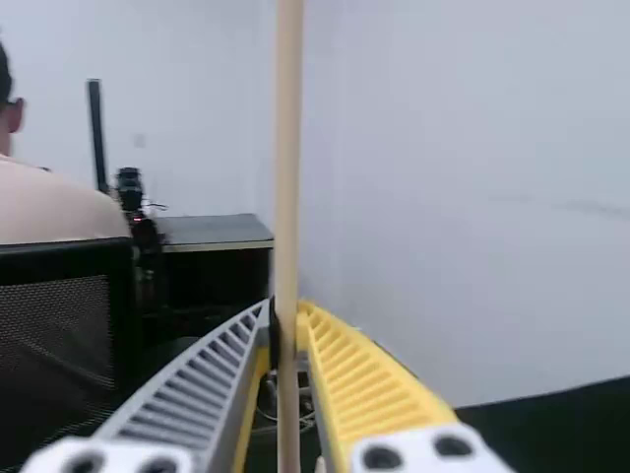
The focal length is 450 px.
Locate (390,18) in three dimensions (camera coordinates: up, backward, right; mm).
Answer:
(521, -1110, 213)

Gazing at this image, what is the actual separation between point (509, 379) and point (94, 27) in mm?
1597

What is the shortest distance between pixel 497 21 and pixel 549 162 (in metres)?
0.282

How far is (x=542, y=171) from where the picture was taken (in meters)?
0.729

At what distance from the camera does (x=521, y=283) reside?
0.779 metres

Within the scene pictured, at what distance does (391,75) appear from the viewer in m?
1.118

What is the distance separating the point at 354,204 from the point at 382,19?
0.500 metres

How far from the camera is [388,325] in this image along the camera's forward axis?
1208 millimetres

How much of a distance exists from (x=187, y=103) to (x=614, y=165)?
1.360 metres

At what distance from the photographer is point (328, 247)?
1521 millimetres

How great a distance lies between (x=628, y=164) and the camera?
1.975 feet

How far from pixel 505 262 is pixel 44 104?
4.905 ft

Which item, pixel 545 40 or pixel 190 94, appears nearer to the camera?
pixel 545 40

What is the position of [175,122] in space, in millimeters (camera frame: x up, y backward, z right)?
(385, -1615, -462)

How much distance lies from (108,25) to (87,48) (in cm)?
10.9

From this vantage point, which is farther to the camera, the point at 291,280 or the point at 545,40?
the point at 545,40

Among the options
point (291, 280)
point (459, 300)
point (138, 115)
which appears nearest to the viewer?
point (291, 280)

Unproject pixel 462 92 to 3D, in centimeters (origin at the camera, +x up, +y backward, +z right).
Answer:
(27.4, -89.4, 31.5)

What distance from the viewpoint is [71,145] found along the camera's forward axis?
60.62 inches

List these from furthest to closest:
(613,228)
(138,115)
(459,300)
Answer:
(138,115) → (459,300) → (613,228)

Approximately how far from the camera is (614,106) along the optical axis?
2.018ft

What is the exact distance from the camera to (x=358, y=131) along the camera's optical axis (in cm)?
128.1
